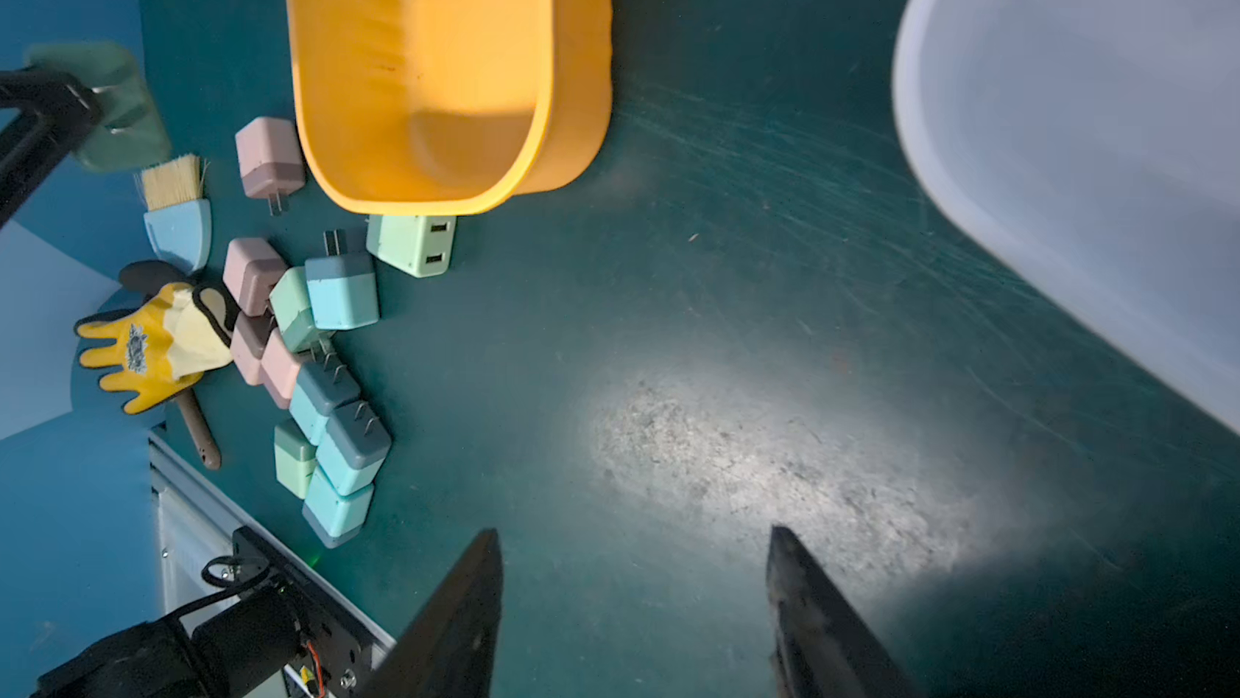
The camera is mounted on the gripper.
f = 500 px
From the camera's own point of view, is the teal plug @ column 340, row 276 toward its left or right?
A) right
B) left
B

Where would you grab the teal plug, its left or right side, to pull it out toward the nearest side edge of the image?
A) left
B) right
A

